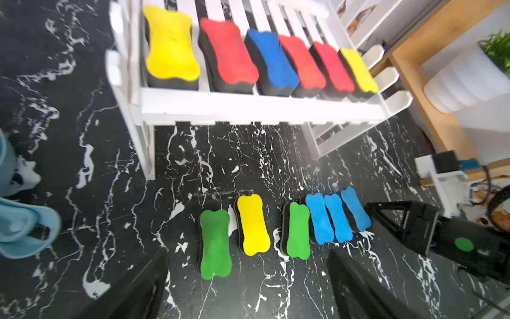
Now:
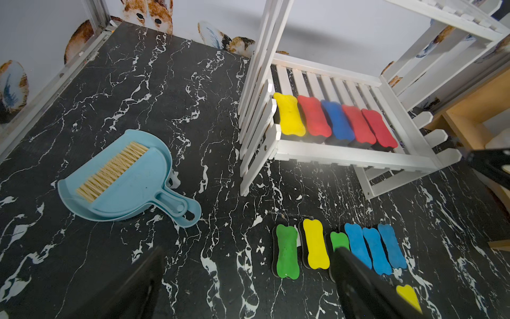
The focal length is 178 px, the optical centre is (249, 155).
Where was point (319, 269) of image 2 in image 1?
[259, 253]
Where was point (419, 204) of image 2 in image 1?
[365, 155]
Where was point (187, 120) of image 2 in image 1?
[51, 76]
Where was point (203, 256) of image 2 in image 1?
[88, 280]
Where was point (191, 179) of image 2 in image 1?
[62, 169]
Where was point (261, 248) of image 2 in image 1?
[183, 245]
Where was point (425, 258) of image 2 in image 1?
[370, 209]
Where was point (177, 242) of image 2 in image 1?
[36, 273]
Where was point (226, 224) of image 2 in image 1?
[127, 225]
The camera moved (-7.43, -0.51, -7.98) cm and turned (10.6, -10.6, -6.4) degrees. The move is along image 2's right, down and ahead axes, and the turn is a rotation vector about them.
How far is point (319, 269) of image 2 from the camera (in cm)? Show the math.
In image 1: (259, 253)
Lens distortion: small, but non-square pixels can throw off triangulation
Estimated depth ≈ 29.6 cm
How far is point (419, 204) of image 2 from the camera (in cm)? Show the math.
In image 1: (365, 155)
Lens distortion: small
Corrected for the turn = (365, 155) rotated by (-10.6, 10.6, 6.4) degrees = (420, 209)
Disparity in y = 209 − 204 = 5 px, too small to triangulate
Estimated depth ≈ 42.6 cm
